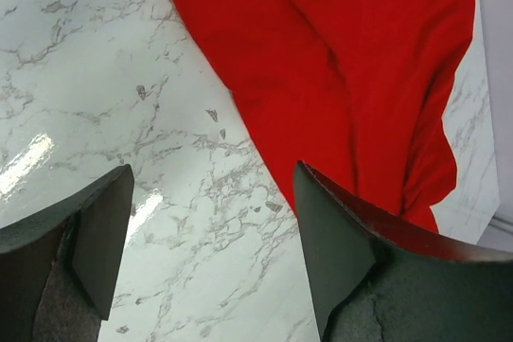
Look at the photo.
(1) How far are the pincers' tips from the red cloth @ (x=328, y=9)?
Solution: 22 cm.
